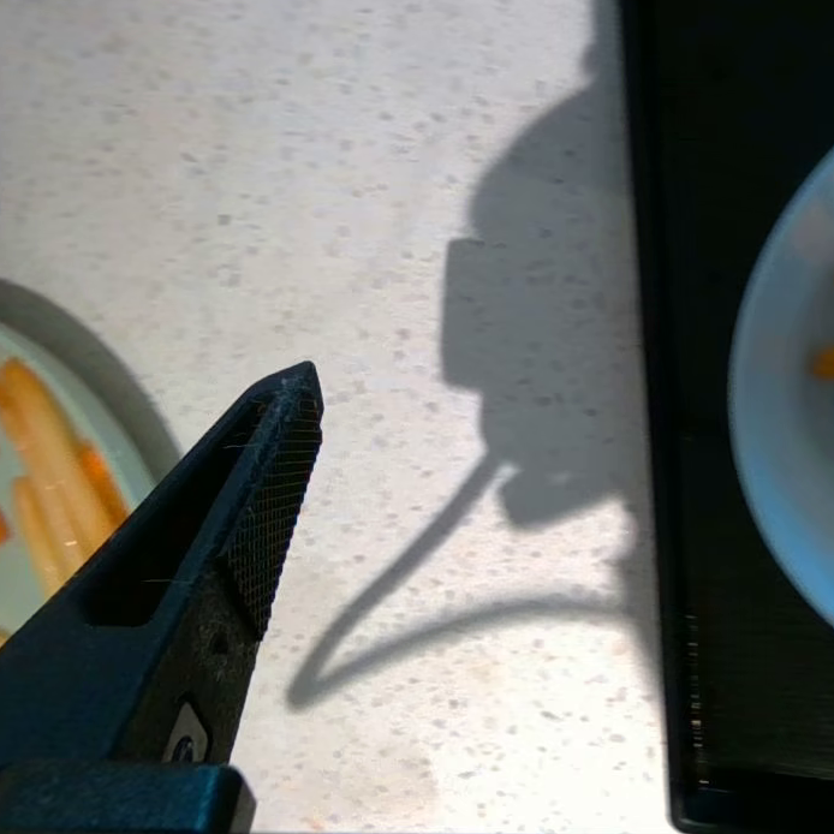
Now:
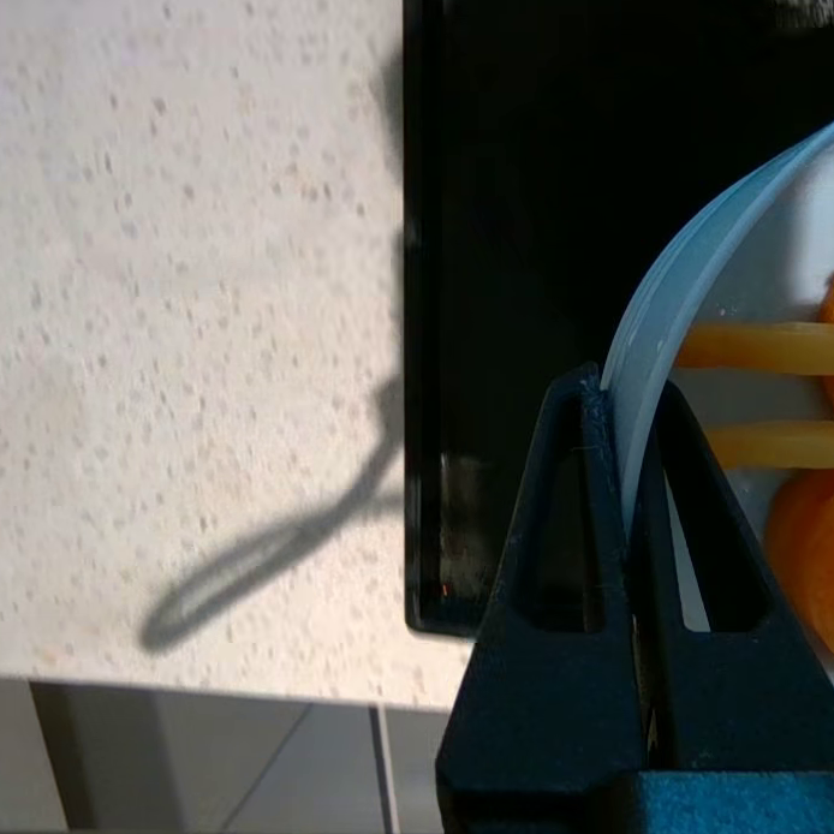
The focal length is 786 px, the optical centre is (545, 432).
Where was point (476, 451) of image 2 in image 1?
[723, 639]
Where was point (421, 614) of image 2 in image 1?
[683, 809]
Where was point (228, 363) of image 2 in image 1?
[473, 557]
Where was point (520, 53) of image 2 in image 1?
[746, 260]
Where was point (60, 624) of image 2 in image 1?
[326, 794]
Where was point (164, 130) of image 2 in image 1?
[408, 354]
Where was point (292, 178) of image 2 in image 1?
[526, 388]
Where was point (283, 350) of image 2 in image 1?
[523, 544]
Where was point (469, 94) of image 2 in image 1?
[696, 302]
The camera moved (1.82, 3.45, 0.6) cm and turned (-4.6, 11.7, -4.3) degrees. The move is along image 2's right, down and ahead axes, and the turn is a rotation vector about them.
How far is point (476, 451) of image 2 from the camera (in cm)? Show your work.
Match in image 1: (723, 639)
Lens distortion: small
With the camera's turn undone = (723, 639) rotated by (4.6, -11.7, 4.3) degrees = (545, 575)
Parallax in y = 575 - 451 = 124 px
Pixels from centre = 575 - 432 = 143 px
Depth = (focal length × move down - pixels from centre × move ahead) / parallax = (786 × 3.45 - 143 × 0.6) / 124 = (2711.7 - 85.8) / 124 = 2625.9 / 124 = 21.2 cm
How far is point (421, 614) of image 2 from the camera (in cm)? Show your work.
Match in image 1: (683, 809)
Lens distortion: small
With the camera's turn undone = (683, 809) rotated by (4.6, -11.7, 4.3) degrees = (494, 733)
Parallax in y = 733 - 614 = 119 px
Pixels from centre = 733 - 432 = 301 px
Depth = (focal length × move down - pixels from centre × move ahead) / parallax = (786 × 3.45 - 301 × 0.6) / 119 = (2711.7 - 180.6) / 119 = 2531.1 / 119 = 21.3 cm
